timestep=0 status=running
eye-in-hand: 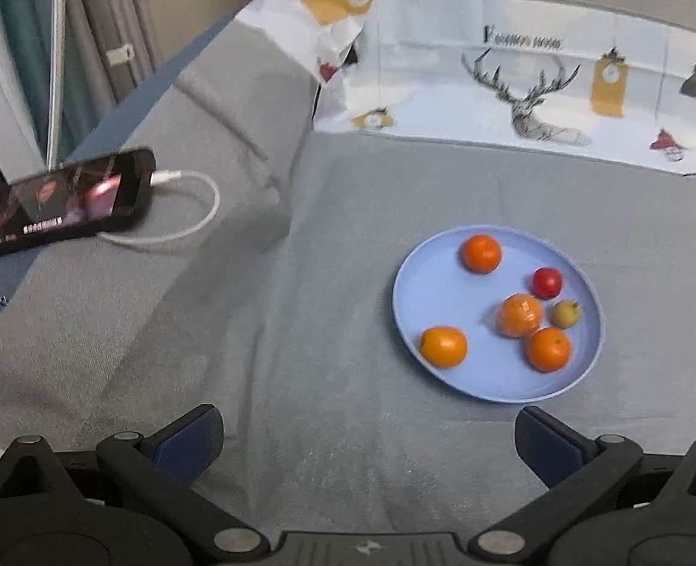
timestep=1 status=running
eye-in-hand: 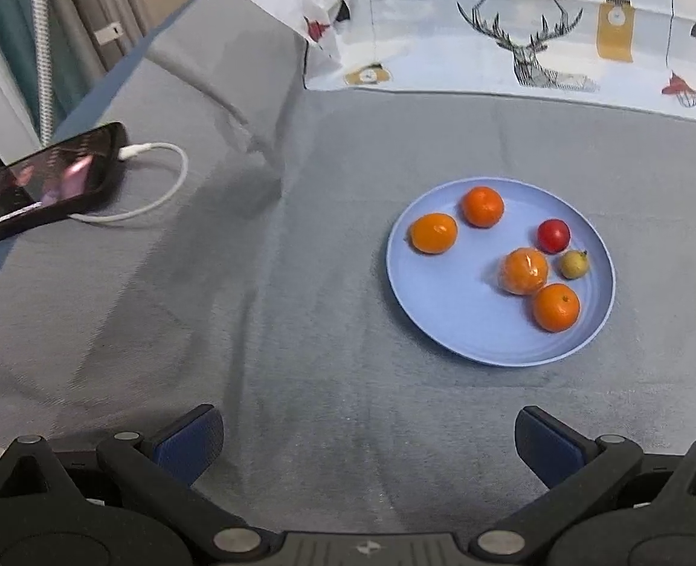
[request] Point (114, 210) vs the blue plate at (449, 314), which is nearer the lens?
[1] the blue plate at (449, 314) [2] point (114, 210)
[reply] 2
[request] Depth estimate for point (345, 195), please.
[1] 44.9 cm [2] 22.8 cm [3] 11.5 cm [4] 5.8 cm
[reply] 1
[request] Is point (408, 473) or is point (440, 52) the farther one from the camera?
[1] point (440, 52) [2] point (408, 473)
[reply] 1
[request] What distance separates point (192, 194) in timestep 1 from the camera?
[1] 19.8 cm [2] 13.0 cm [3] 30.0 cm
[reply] 3
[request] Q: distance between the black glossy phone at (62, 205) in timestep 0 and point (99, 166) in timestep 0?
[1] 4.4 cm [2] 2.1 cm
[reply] 1
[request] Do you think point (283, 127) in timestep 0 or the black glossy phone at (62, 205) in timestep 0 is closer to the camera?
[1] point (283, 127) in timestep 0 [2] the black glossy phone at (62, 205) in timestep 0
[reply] 2
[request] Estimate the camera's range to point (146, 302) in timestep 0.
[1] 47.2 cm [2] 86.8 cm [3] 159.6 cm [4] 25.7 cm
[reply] 4
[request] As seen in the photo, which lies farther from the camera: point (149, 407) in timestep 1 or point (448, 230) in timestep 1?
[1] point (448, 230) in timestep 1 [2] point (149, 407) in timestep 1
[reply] 1
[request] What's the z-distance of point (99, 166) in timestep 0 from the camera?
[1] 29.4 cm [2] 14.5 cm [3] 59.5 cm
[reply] 1
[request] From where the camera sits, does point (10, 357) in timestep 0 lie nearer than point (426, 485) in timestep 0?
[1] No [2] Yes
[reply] 2
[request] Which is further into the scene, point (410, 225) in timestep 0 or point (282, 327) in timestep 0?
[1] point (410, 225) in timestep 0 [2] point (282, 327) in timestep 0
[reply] 1
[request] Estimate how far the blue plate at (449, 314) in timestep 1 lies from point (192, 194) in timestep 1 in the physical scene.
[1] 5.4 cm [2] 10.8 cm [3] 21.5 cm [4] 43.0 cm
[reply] 3
